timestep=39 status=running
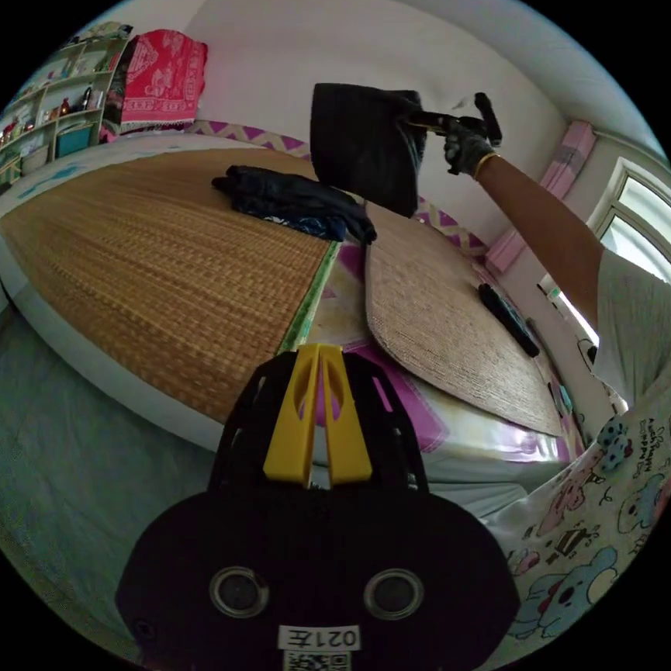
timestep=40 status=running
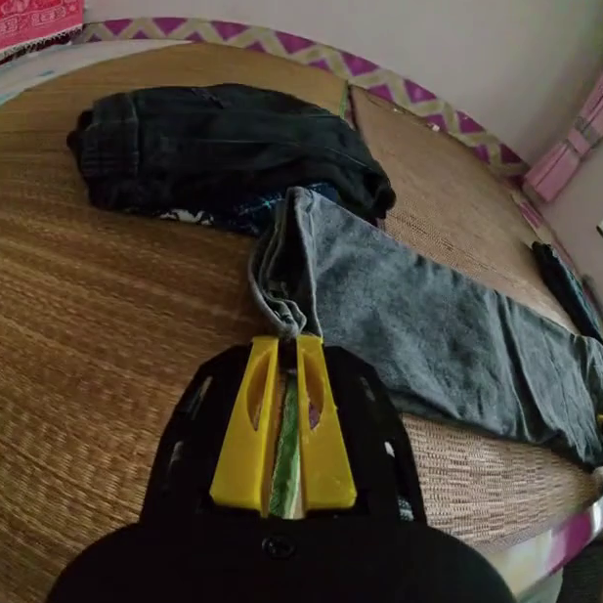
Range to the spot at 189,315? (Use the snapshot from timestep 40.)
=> 21.4 cm
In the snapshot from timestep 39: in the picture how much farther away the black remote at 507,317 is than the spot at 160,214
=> 48.5 cm
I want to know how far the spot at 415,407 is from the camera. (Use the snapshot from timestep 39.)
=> 30.9 cm
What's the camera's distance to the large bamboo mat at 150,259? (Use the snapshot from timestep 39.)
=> 25.0 cm
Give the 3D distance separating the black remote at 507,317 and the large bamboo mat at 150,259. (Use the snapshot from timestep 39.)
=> 120.0 cm
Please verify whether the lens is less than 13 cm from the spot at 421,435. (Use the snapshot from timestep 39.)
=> no
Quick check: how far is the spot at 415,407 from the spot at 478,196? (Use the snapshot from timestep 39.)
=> 237.1 cm
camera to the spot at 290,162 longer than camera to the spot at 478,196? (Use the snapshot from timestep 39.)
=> no
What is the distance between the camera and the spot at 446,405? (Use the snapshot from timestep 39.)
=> 34.4 cm
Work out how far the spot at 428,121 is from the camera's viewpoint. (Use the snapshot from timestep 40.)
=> 149.1 cm
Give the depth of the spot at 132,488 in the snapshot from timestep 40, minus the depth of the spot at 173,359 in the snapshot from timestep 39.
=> -6.0 cm
